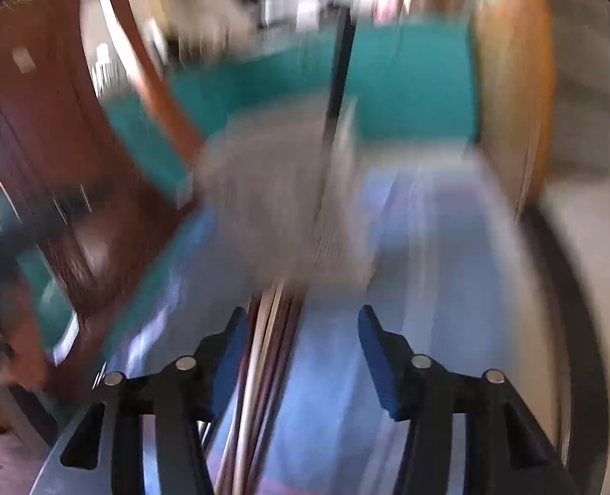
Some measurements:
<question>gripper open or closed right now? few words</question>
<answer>it's open</answer>
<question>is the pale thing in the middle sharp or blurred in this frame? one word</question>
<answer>blurred</answer>
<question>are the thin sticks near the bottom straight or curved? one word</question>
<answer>straight</answer>
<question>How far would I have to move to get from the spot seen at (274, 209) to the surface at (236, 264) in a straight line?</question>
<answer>4.8 inches</answer>
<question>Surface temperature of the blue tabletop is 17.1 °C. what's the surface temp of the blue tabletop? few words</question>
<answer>17.1 °C</answer>
